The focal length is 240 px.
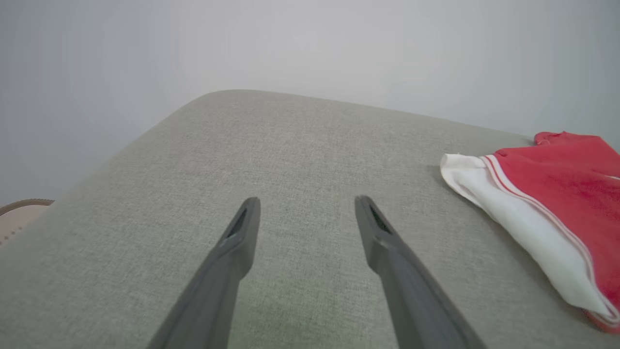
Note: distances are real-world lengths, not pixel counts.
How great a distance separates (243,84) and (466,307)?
0.567 metres

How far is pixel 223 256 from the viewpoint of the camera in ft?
0.240

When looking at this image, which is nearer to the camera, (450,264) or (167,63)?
(450,264)

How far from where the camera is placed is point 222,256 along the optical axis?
0.240 ft

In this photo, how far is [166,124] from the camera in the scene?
12.90 inches

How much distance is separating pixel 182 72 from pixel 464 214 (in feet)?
2.005

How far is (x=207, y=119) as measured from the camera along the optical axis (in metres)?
0.336

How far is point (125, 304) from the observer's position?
150 mm

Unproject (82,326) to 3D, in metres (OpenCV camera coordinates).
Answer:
(-0.138, 0.098, 0.139)

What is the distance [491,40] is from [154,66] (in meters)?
0.709

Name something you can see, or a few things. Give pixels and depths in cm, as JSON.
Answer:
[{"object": "pale wall", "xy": [310, 43], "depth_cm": 50.5}]

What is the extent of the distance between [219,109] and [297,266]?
0.275 meters

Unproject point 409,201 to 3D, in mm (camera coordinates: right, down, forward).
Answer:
(94, 32, 223)

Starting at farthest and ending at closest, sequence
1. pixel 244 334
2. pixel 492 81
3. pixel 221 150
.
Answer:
1. pixel 492 81
2. pixel 221 150
3. pixel 244 334

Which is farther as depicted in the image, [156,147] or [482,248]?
[156,147]

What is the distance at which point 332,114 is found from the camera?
1.171ft

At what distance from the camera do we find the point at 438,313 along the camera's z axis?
56 mm

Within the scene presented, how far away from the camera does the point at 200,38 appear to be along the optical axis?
51.5 centimetres
